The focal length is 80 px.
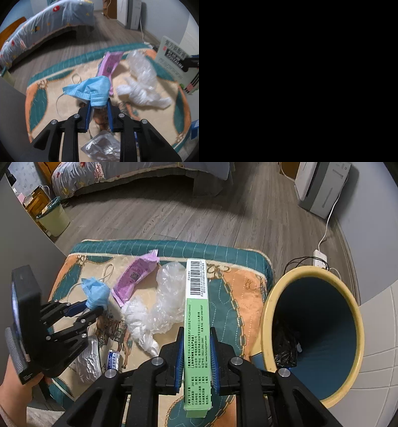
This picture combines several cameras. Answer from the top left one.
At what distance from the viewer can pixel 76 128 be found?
62 millimetres

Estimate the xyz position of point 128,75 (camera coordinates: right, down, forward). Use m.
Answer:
(0.075, -0.019, 0.190)

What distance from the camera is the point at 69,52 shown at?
0.634 meters

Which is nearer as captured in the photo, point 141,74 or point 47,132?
point 47,132

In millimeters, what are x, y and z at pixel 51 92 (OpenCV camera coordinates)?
(-129, 27, 176)

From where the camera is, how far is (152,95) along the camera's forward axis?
12.9cm

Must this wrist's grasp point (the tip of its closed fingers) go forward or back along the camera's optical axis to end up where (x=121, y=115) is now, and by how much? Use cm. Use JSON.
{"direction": "back", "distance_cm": 5.6}

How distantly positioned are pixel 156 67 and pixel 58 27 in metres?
0.834

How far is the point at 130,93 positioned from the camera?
13.7 centimetres

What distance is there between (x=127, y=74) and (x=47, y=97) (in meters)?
0.224

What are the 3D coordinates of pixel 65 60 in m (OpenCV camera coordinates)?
(-0.107, -0.068, 0.218)

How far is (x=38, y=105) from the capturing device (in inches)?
6.24

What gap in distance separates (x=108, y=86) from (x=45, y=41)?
0.968 meters

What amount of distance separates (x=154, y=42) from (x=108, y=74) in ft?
3.160

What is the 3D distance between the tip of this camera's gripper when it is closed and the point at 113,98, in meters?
0.046

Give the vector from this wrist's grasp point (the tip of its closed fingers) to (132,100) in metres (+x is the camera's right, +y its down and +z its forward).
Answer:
(0.066, 0.001, 0.009)

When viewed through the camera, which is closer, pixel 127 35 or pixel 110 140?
pixel 110 140

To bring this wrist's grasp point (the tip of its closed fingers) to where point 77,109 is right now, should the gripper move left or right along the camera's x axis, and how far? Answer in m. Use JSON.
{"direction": "left", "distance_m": 0.049}

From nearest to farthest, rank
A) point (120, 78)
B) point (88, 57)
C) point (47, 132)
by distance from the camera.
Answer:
point (47, 132), point (120, 78), point (88, 57)

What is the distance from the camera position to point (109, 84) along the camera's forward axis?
119 mm

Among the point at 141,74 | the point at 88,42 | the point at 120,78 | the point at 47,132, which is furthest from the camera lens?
the point at 88,42

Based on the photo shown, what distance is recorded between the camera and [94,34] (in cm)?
78.7

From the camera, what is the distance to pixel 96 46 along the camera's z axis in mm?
643

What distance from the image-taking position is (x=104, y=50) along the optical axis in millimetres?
219

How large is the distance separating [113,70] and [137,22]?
44.92 inches

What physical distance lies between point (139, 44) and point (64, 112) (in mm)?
316
